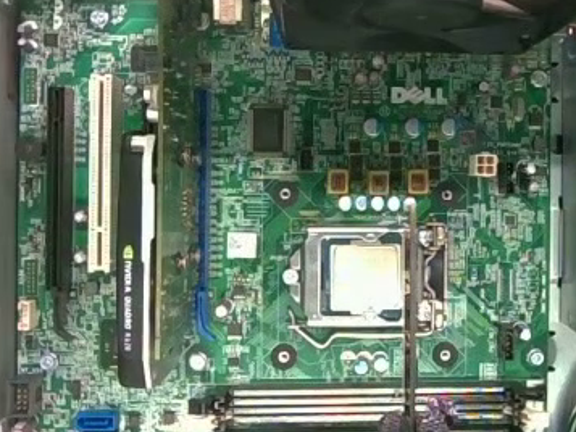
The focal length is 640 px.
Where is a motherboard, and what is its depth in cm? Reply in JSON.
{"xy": [241, 203], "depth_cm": 29.2}
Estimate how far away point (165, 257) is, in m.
0.23
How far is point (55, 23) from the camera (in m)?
0.28
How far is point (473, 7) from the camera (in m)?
0.20
